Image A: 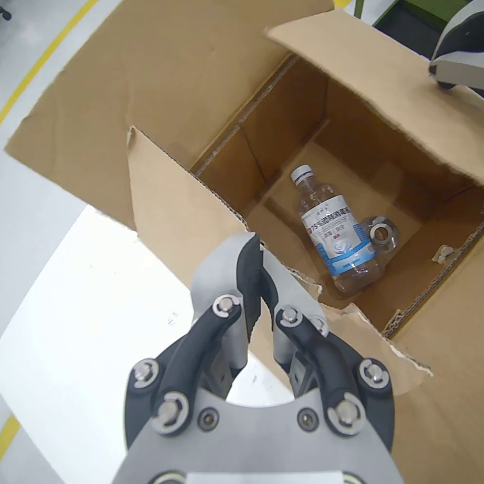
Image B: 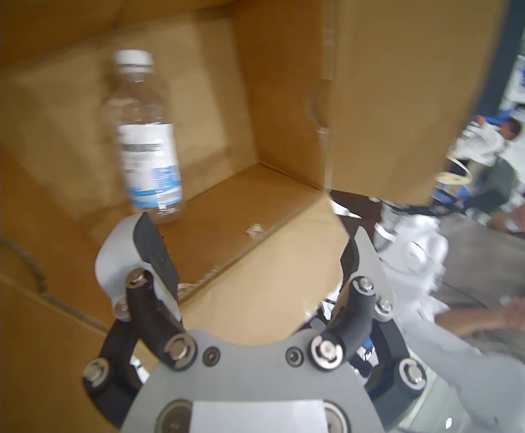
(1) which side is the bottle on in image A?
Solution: right
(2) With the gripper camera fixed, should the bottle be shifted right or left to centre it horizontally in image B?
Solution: right
